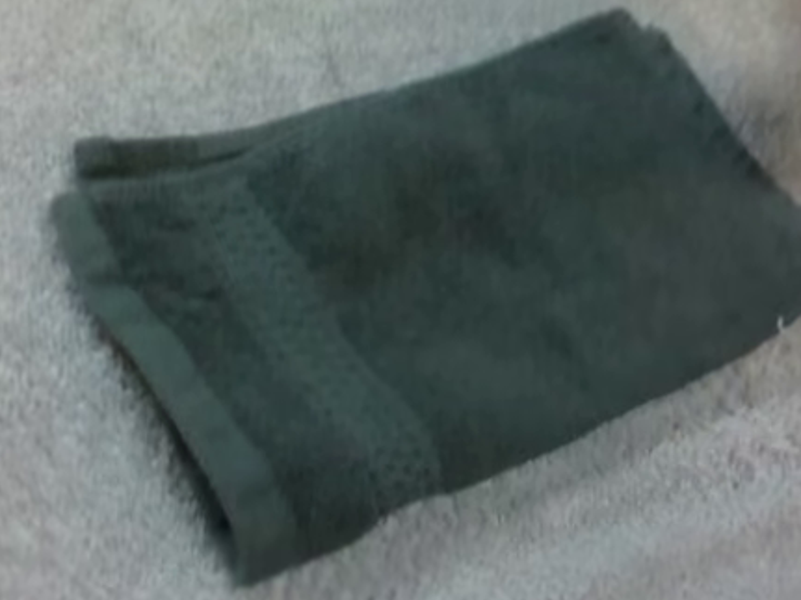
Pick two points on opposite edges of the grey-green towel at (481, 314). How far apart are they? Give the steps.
Real size ≈ 12.9 cm
Edge pixels: (380, 93), (545, 453)
Size in the image = √((545 − 380)² + (453 − 93)²) = 396 px
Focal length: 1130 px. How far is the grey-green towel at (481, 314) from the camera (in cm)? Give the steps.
Depth = focal length × real size ÷ size in the image = 1130 × 12.9 ÷ 396 = 36.8 cm
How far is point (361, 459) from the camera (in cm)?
32.0
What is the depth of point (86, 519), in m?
0.282
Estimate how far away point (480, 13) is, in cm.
40.4
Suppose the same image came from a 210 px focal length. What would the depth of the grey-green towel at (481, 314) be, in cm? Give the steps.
Depth = focal length × real size ÷ size in the image = 210 × 12.9 ÷ 396 = 6.8 cm
